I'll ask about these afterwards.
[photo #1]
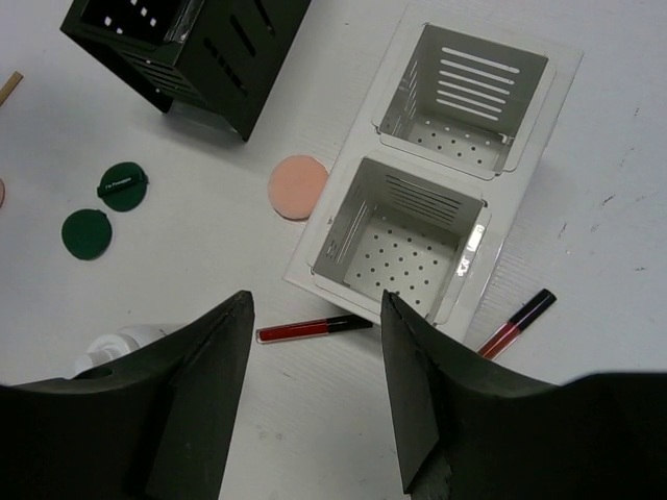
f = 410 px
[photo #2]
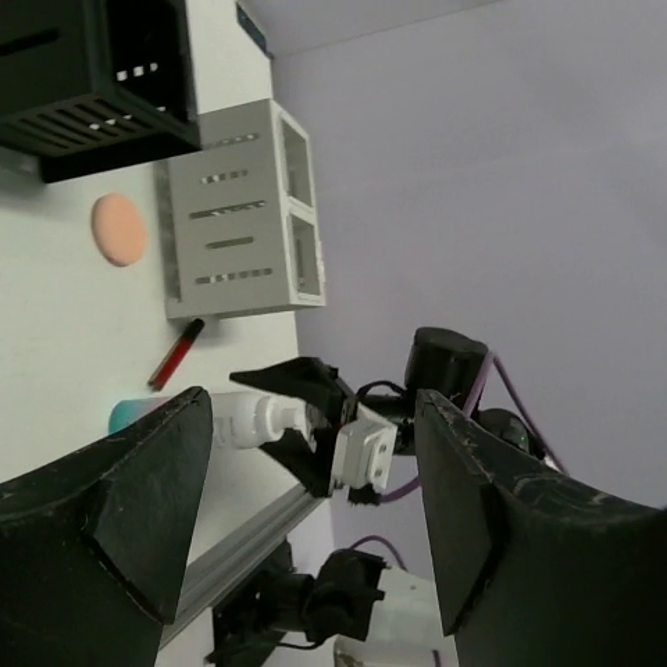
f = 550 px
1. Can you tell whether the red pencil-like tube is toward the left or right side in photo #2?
Left
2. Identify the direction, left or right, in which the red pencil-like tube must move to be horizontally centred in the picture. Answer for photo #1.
Left
